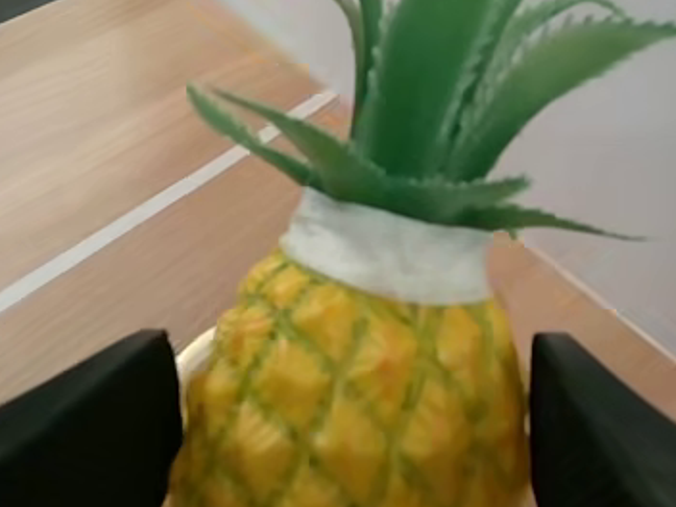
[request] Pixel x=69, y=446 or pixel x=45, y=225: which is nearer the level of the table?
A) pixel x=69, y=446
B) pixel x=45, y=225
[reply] B
